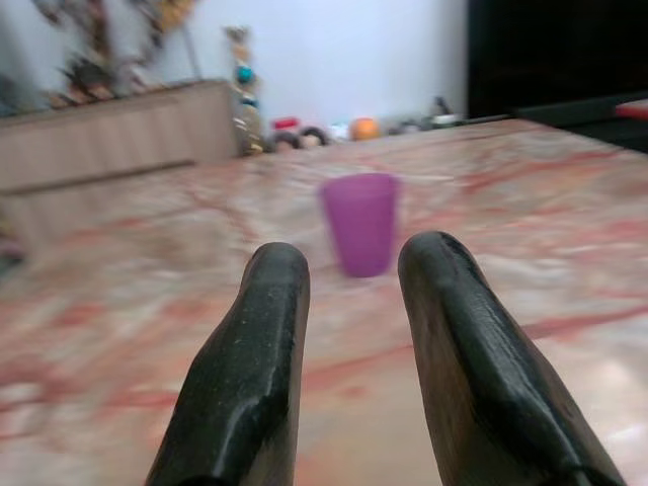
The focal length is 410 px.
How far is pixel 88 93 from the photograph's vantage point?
1031 mm

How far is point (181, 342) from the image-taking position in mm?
333

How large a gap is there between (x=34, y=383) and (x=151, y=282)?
14.7 cm

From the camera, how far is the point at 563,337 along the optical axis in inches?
10.69

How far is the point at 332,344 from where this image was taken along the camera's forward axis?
303mm

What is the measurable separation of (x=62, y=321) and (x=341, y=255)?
0.279m

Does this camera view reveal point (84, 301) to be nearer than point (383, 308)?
No

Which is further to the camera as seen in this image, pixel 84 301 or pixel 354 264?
pixel 84 301

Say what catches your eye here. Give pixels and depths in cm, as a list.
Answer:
- translucent purple plastic cup (361,223): 34.9 cm

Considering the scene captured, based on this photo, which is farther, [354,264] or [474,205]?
[474,205]

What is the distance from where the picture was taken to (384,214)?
0.352 metres

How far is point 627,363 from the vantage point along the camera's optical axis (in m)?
0.244

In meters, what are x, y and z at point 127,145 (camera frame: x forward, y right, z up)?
(1.049, -0.513, 0.250)

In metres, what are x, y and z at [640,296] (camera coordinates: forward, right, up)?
(0.298, 0.233, -0.040)

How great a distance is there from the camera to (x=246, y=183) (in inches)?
30.20

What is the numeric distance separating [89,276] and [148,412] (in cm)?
27.8

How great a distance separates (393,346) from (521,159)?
1.605ft

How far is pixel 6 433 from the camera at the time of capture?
270 millimetres
